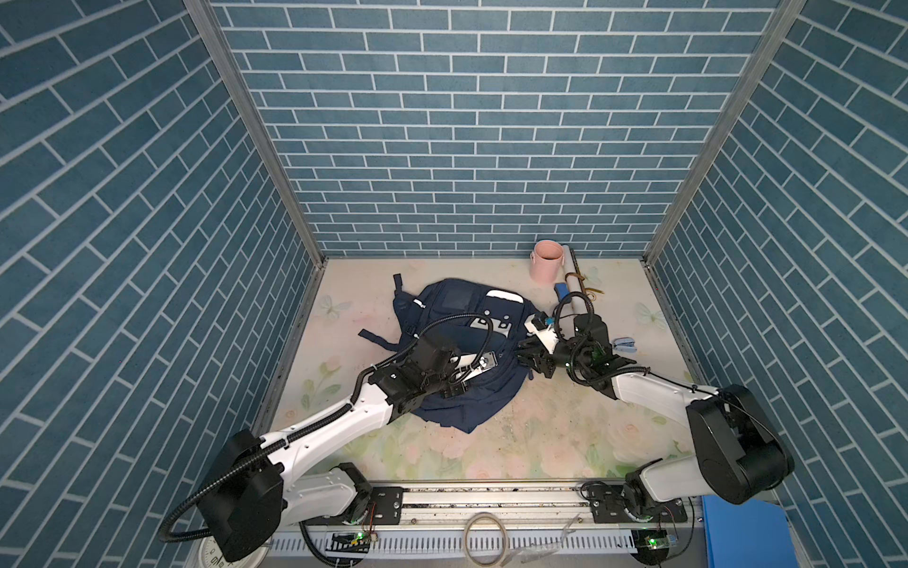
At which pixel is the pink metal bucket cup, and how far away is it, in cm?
(547, 258), 109.6 cm
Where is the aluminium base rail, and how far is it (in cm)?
(478, 522), 73.4 cm
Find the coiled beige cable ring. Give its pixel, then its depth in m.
(504, 557), 0.680 m
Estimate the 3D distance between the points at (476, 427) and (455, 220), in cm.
64.1
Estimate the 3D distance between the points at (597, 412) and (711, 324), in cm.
41.7
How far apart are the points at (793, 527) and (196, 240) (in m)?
1.380
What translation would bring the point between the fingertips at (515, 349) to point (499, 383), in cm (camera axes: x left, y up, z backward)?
4.4, -7.5, 3.3
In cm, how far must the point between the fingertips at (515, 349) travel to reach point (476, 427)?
21.5
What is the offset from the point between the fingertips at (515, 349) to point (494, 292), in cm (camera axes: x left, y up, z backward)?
3.9, 13.7, -21.6
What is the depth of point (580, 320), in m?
0.732
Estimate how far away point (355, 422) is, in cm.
50.8
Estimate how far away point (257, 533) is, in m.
0.424
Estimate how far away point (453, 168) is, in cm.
100.2
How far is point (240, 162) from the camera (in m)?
0.857
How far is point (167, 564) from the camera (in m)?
0.649
